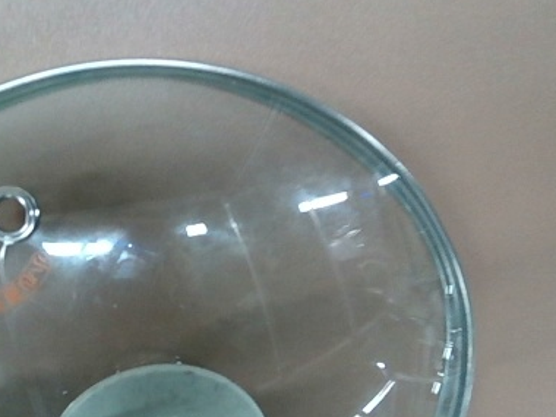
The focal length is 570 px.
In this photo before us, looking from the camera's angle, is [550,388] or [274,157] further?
[550,388]

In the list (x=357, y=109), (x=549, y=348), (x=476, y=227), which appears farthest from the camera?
(x=549, y=348)

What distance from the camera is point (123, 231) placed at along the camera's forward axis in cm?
17.1

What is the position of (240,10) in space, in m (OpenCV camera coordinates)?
(-0.012, -0.059, 0.177)

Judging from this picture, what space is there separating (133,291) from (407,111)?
10.9 cm

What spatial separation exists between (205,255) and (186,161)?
0.030 m

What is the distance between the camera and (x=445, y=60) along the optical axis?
199 millimetres

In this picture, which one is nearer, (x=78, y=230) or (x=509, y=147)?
(x=78, y=230)

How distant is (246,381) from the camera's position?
0.625 feet

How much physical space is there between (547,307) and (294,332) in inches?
4.30

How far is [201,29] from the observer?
0.575 feet

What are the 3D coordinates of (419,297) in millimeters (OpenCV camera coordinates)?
(49, 32, 203)

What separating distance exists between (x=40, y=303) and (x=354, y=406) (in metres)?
0.116

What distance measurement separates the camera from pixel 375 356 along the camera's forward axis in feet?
0.664

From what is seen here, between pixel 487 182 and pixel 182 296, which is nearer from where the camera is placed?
pixel 182 296

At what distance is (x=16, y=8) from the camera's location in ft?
0.525

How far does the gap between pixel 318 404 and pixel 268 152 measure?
0.300ft

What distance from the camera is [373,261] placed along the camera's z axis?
0.642 ft

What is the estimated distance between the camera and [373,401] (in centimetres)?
20.6

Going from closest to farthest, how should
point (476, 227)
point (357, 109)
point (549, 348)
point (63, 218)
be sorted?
point (63, 218) → point (357, 109) → point (476, 227) → point (549, 348)

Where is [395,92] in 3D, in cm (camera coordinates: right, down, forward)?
(3.8, -3.8, 19.6)

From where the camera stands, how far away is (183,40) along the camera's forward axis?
17.4 cm

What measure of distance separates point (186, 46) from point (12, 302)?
95 millimetres
